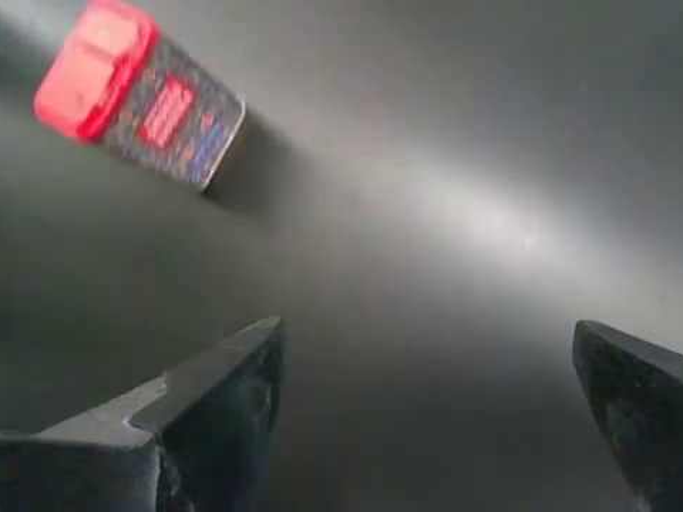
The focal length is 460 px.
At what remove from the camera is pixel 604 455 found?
0.185 metres

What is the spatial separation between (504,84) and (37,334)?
32.7cm

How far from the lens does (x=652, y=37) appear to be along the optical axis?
0.209 metres

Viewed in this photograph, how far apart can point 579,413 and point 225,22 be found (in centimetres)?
31.0

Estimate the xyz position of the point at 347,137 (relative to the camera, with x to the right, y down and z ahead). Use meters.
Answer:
(0.004, -0.067, 0.260)

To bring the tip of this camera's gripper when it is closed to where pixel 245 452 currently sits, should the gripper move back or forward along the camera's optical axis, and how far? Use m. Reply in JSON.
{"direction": "back", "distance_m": 0.019}

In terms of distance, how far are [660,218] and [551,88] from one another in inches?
3.26

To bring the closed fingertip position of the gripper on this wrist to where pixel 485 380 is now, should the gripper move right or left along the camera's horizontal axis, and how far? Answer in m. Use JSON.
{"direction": "right", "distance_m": 0.047}

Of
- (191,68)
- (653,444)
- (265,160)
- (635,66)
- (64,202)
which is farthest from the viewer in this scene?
(64,202)

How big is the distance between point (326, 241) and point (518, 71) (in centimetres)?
13.5

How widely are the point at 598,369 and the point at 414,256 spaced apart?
0.146 meters

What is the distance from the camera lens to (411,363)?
22.3 centimetres

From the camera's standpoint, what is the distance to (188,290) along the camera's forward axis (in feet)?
0.918

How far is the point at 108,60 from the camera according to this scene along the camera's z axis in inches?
8.35

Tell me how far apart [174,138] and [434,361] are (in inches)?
7.15

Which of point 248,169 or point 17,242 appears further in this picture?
point 17,242

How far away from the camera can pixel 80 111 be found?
21.3cm

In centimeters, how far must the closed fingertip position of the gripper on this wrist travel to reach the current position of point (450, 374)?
11.8

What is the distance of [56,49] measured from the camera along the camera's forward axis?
0.365 meters

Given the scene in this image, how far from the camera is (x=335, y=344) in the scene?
0.240 meters

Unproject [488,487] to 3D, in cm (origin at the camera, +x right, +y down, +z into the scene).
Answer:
(6.7, 10.4, 20.0)

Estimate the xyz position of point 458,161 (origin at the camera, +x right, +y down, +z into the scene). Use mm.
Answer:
(61, -49, 233)

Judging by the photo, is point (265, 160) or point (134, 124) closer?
point (134, 124)

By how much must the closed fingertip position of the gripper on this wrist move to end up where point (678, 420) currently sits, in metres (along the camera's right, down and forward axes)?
(0.033, 0.007, -0.040)

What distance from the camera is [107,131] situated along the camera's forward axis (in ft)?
0.743

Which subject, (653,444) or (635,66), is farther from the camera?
(635,66)

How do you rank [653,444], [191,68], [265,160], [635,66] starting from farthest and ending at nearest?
[265,160], [191,68], [635,66], [653,444]
